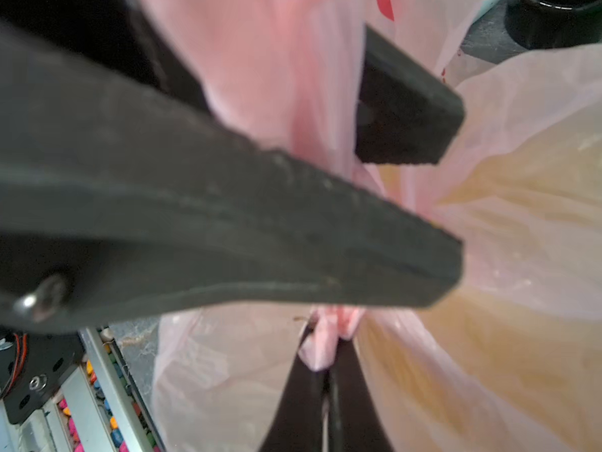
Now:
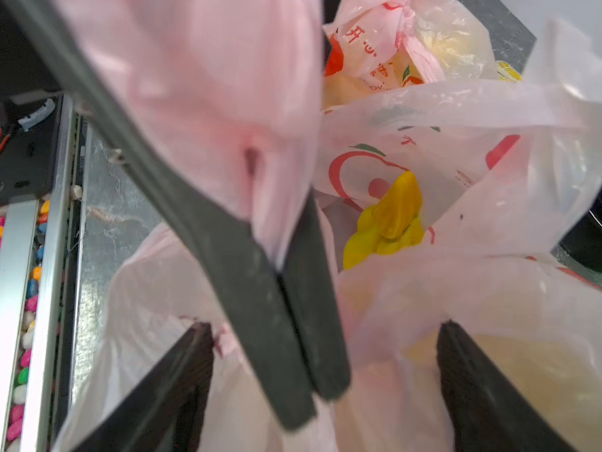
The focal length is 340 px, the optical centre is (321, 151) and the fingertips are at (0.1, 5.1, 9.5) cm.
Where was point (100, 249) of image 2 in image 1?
[147, 369]
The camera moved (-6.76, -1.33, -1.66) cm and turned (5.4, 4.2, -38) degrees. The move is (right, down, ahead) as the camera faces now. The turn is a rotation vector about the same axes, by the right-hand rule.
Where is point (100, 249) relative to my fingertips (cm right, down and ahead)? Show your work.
Match in image 1: (147, 369)
Lens distortion: small, but non-square pixels can throw off triangulation
Depth ≈ 28.2 cm
Right of the camera ≈ -18.5 cm
Down from the camera ≈ 7.6 cm
From the fingertips = (right, down, depth) − fingertips = (-18.5, 7.6, 28.2) − (0.1, 5.1, 9.5) = (-18.6, 2.5, 18.7) cm
Is that point where the fingertips would close? no
